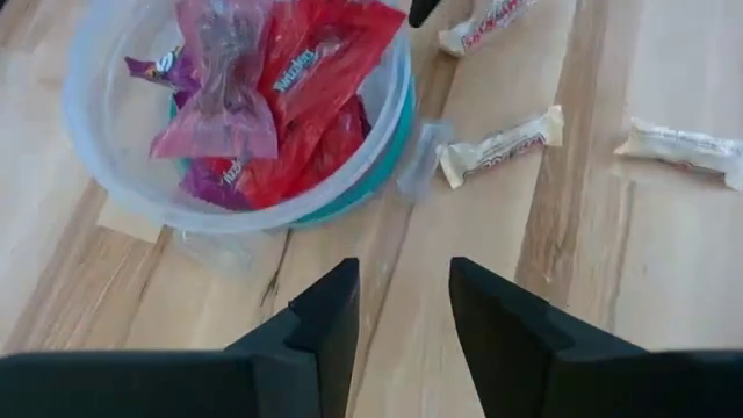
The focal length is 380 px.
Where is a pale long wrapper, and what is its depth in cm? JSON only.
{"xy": [466, 158], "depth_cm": 25.5}
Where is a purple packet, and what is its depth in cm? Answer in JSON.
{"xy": [171, 73], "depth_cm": 20.5}
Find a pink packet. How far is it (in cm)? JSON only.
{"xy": [223, 127], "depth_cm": 18.3}
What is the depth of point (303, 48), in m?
0.188
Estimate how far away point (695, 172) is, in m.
0.252
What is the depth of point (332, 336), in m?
0.067
